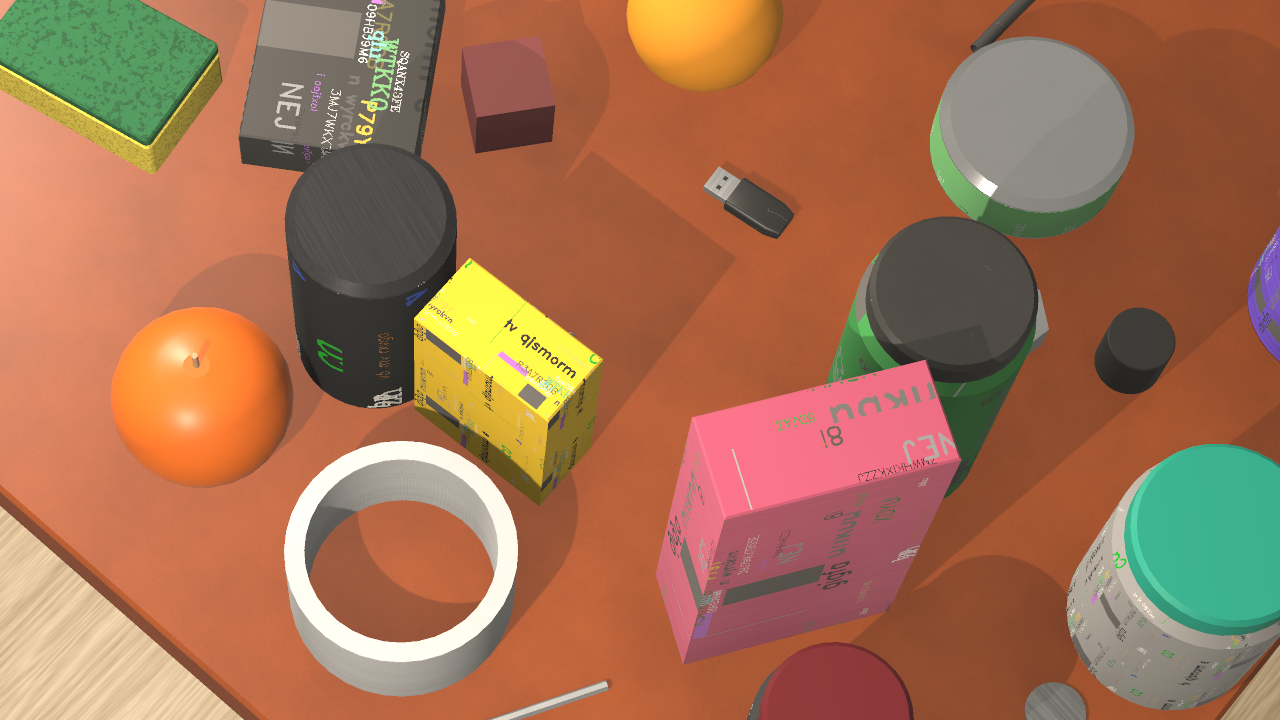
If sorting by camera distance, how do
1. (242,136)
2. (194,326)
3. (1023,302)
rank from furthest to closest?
(242,136) → (194,326) → (1023,302)

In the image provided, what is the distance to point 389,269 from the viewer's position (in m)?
1.100

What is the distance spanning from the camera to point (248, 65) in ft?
4.155

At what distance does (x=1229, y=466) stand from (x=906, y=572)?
0.133m

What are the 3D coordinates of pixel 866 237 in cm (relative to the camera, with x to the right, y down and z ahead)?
(9.8, -5.3, 125.5)

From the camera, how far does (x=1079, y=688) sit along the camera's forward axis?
1183 mm

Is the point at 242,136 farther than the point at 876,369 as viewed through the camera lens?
Yes

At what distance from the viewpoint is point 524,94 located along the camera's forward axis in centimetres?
123.2

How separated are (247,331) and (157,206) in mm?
110

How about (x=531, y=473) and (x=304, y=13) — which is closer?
(x=531, y=473)

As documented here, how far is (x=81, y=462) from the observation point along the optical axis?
46.87 inches

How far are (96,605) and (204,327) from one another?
3.225 ft

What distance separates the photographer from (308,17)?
124.6 cm

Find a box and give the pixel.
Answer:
(802,509)

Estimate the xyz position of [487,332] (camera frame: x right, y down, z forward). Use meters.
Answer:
(-0.059, -0.011, 1.120)

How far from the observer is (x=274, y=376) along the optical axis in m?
1.153

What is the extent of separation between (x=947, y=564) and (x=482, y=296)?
23.1 cm

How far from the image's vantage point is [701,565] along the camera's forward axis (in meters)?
1.078
